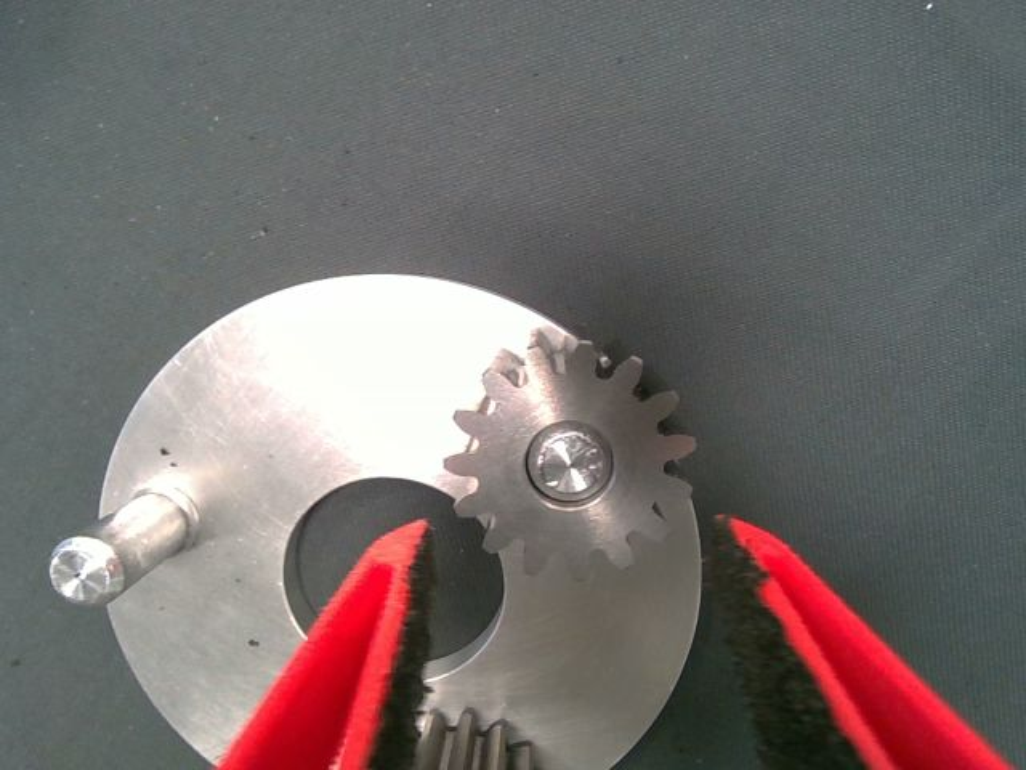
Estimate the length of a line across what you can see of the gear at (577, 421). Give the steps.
True size: about 3.7 cm
Edges: (554, 553), (591, 343)
Size in pixels = sqrt((591 - 554)^2 + (553 - 343)^2) = 213 px
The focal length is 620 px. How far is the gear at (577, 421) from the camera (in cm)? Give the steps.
Depth = focal length * true size / size in pixels = 620 * 3.7 / 213 = 10.8 cm
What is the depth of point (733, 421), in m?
0.138
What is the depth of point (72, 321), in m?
0.141
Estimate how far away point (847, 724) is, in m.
0.060
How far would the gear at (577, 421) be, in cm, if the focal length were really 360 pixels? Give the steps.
Depth = focal length * true size / size in pixels = 360 * 3.7 / 213 = 6.3 cm
